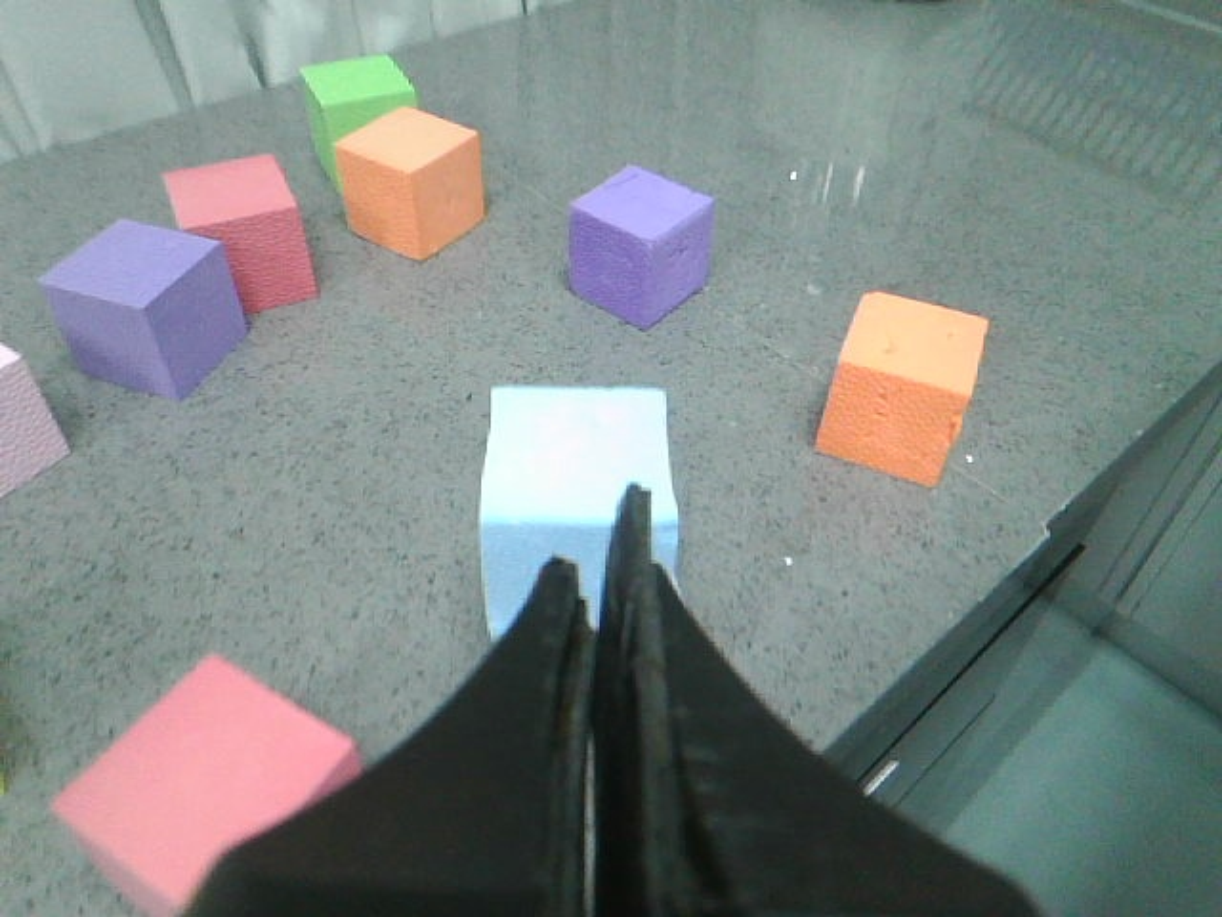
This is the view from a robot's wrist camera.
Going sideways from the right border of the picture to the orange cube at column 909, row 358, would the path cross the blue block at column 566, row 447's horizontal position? no
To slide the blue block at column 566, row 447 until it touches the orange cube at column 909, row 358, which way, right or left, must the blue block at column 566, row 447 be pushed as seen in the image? right
